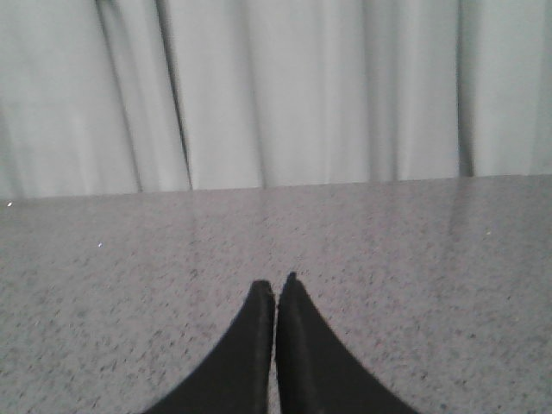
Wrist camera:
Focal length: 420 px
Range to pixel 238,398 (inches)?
Roughly 2.5in from the viewpoint.
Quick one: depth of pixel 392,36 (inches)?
The camera is 22.5in from pixel 392,36.
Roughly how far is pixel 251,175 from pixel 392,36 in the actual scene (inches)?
They're about 10.6in apart.
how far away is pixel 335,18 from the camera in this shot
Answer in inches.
Somewhere near 21.0in.
